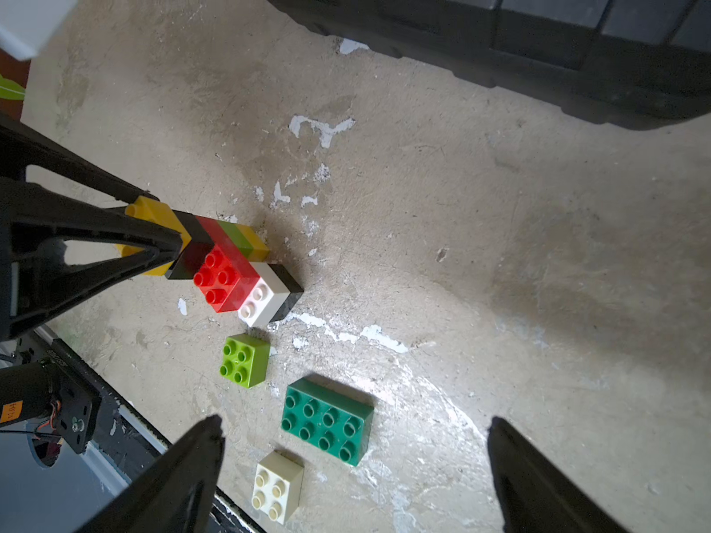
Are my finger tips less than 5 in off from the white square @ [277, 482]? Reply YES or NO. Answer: NO
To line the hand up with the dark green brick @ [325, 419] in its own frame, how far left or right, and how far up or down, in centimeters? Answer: left: 1.7 cm / down: 9.4 cm
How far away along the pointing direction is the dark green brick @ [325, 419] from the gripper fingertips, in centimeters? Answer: 7.8 cm
